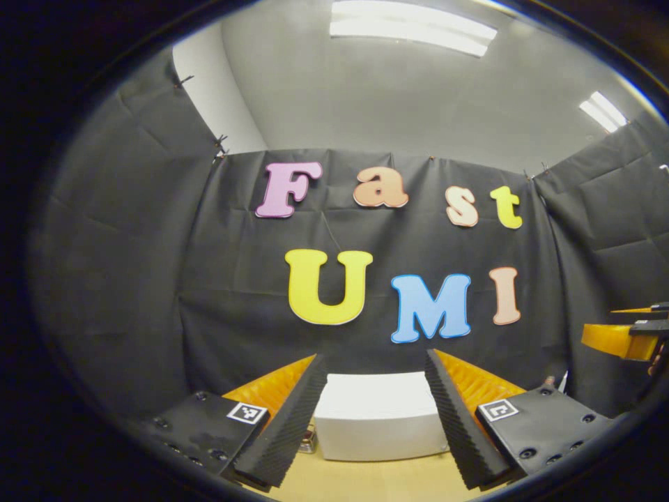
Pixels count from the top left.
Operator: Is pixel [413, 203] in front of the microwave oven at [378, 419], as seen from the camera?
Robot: no
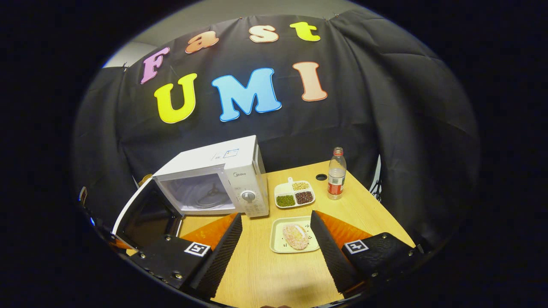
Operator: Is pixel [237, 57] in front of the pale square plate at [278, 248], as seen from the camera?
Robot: no
